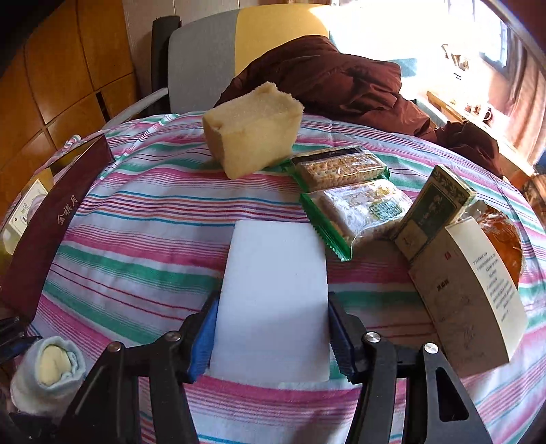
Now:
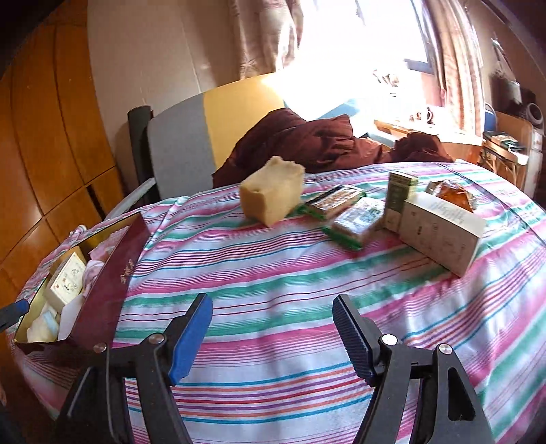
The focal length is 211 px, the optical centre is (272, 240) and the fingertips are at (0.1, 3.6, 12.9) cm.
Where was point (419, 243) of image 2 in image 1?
[432, 300]
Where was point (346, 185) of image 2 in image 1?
[366, 150]
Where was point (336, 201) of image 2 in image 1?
[340, 170]
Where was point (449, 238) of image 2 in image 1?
[474, 329]
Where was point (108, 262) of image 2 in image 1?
[48, 196]
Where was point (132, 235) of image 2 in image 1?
[87, 161]
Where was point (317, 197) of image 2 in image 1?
[316, 155]
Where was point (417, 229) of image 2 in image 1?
[441, 282]
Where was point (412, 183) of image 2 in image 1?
[466, 202]
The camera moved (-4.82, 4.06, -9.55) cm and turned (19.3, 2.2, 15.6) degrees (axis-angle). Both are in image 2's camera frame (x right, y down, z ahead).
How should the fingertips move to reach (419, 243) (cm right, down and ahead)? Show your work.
In image 1: (432, 300)
Lens distortion: large, but it mostly cancels out here
Corrected for the turn = (432, 300) rotated by (-19.3, -2.2, -15.6) degrees = (460, 331)
Disparity in y = 331 - 243 = 88 px
Pixels from centre = 331 - 240 = 91 px
Depth = (focal length · move down - pixels from centre · move ahead) / disparity = (211 · 4.06 - 91 · (-9.55)) / 88 = (856.66 - (-869.05)) / 88 = 1725.71 / 88 = 19.6 cm
Right of the camera ≈ 16.7 cm
Down from the camera ≈ 0.4 cm
From the fingertips = (right, down, depth) - fingertips = (16.7, 0.4, 19.6) - (0.1, 3.6, 12.9) = (16.6, -3.2, 6.7) cm
Between the fingers? no
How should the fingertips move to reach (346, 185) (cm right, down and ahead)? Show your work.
In image 1: (366, 150)
Lens distortion: too large to triangulate
Depth by eye ≈ 33.0 cm
Right of the camera ≈ 12.6 cm
Down from the camera ≈ -9.2 cm
From the fingertips = (right, down, depth) - fingertips = (12.6, -9.2, 33.0) - (0.1, 3.6, 12.9) = (12.5, -12.8, 20.1) cm
Between the fingers? no
